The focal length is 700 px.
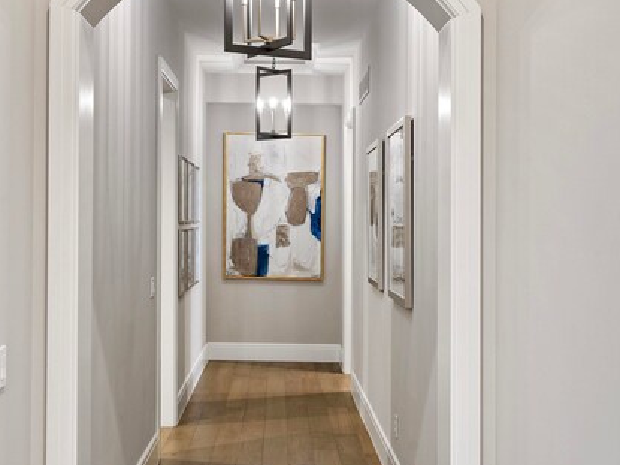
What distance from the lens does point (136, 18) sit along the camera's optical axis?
3401mm

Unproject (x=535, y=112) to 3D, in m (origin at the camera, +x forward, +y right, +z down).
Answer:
(1.74, 0.55, -0.29)

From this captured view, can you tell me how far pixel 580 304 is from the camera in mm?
1484

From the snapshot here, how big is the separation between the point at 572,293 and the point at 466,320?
0.53 meters

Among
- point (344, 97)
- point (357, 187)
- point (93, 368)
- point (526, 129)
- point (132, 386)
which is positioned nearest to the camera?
point (526, 129)

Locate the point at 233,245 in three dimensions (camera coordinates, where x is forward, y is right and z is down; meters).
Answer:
(6.93, -0.76, 0.13)

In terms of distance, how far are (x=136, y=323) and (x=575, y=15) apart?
253 cm

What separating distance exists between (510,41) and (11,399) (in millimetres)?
1610

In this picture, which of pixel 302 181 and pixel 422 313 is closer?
pixel 422 313

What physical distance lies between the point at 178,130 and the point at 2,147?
126 inches

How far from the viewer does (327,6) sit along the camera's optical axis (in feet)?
15.6

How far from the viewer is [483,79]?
203cm

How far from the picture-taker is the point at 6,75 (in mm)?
1704

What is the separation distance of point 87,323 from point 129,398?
1317 millimetres

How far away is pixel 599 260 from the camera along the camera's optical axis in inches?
54.9

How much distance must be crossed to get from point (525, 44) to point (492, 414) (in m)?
1.01

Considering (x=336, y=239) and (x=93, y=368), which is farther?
(x=336, y=239)

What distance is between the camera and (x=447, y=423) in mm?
2047

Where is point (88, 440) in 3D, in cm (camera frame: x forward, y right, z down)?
(208, -67, 63)

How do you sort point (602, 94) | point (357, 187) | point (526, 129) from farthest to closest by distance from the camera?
1. point (357, 187)
2. point (526, 129)
3. point (602, 94)

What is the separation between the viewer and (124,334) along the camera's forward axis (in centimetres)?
315

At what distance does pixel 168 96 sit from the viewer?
4687 mm

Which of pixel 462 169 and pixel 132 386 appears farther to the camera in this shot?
pixel 132 386
